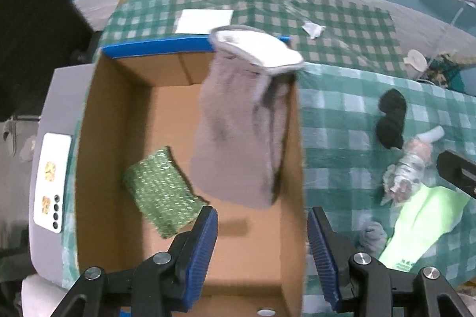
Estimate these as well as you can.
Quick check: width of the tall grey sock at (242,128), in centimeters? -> approx. 9.0 cm
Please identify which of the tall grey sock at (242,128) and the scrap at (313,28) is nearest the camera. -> the tall grey sock
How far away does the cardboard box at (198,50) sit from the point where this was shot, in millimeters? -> approx. 253 mm
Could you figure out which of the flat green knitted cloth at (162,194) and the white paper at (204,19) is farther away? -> the white paper
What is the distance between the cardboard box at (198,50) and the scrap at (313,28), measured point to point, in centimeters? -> approx. 64.5 cm
